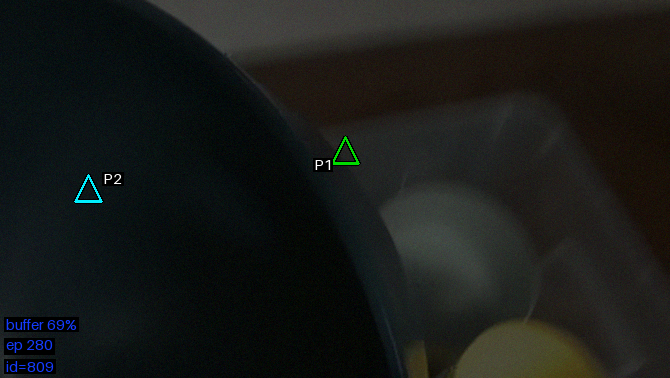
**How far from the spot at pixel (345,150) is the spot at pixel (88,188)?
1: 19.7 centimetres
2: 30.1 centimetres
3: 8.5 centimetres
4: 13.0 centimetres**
1

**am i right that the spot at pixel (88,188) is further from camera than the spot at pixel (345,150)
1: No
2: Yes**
1

